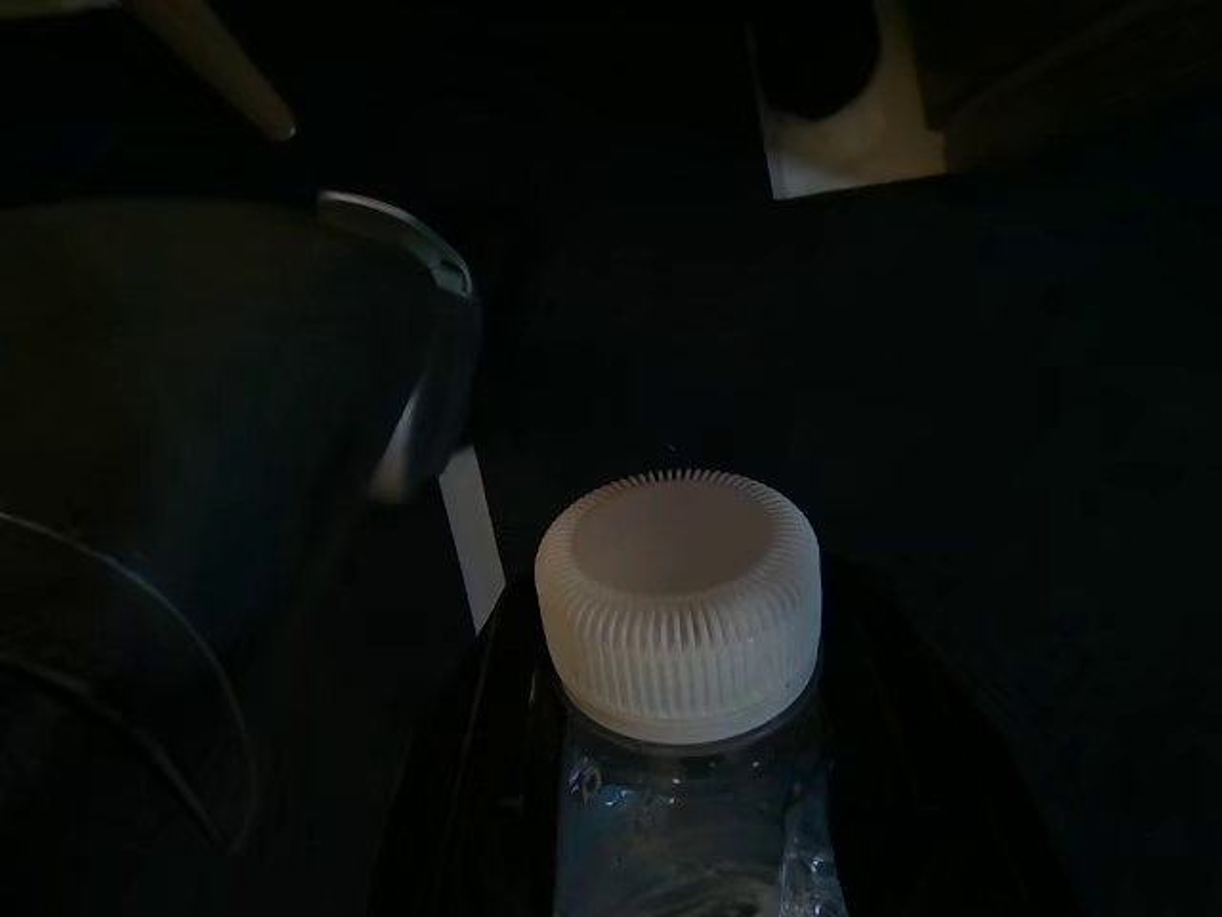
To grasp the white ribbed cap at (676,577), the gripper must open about 0.026 m.
